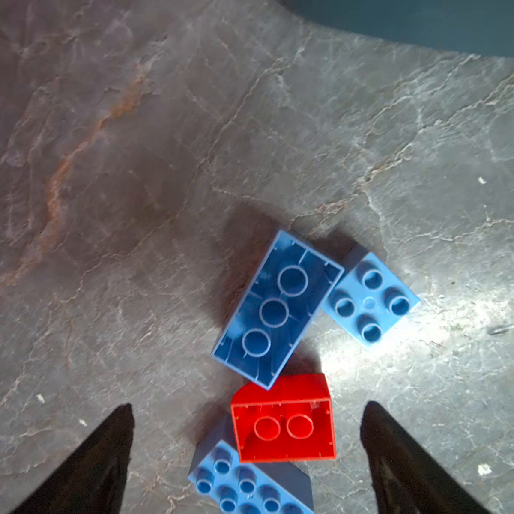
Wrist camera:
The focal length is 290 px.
> With the gripper heading straight on, would it pass within 2 cm of the blue brick at pixel (297,275)? Write 1 for yes and 0 for no.
0
> Please indicate whether the red lego at pixel (283,418) is to the right or left of the gripper jaws in the image.
right
> Going by the picture alone, is the red lego at pixel (283,418) up or down from the blue brick at pixel (297,275)? One word.
down
